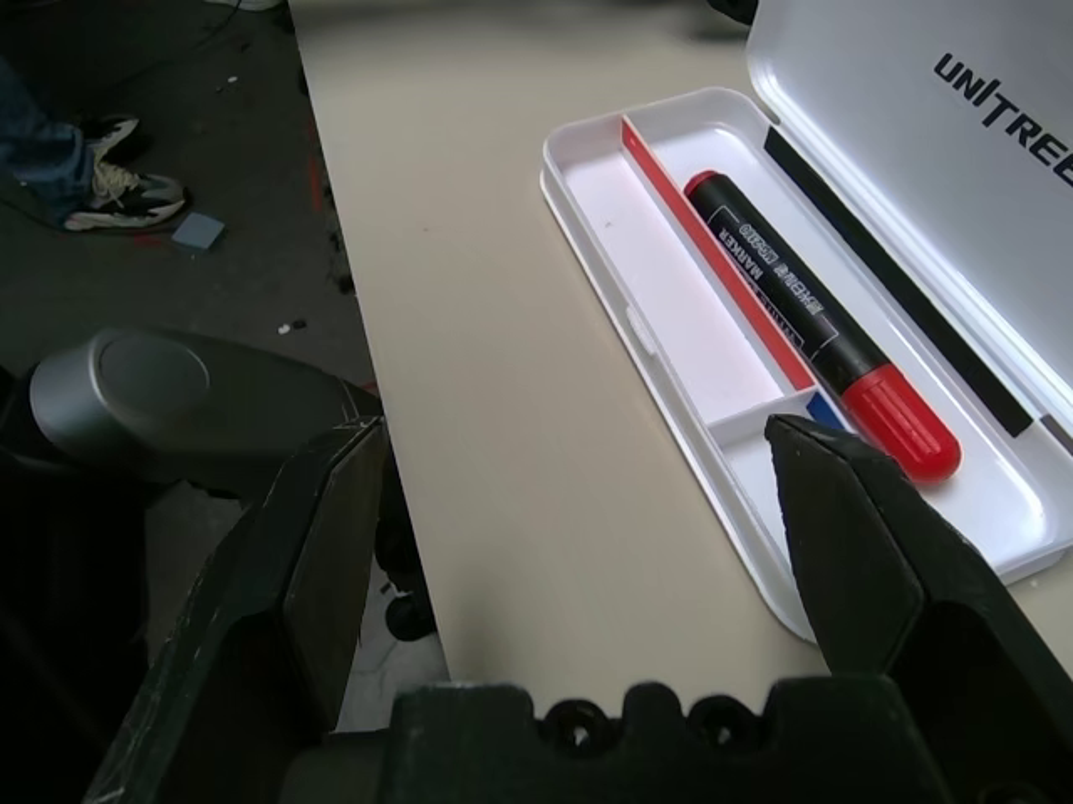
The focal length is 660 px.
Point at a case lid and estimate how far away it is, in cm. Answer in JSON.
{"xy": [926, 108], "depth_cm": 19.0}
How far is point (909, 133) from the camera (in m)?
0.197
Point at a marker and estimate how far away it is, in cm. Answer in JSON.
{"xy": [881, 401], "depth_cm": 17.8}
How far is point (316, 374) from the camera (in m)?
0.453
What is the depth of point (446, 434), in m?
0.193
